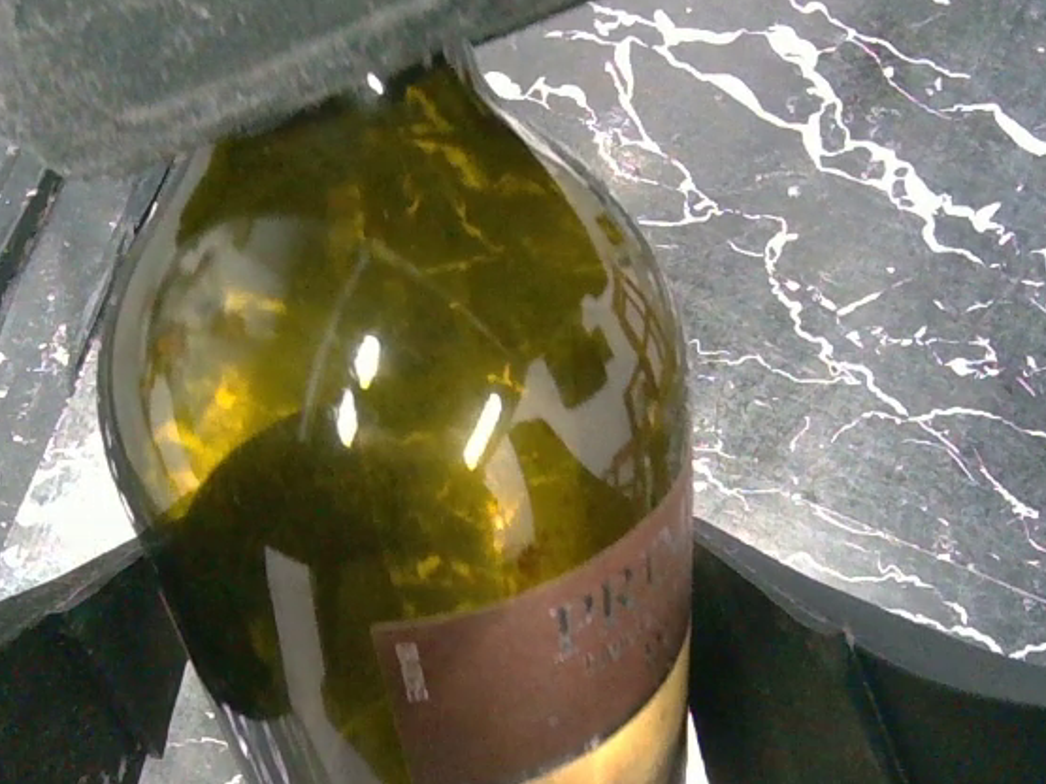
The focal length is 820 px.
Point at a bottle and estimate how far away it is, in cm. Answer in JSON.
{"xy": [398, 419], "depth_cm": 7.8}
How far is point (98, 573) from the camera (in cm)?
11.1
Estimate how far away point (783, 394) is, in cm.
28.6
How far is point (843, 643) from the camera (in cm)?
8.4
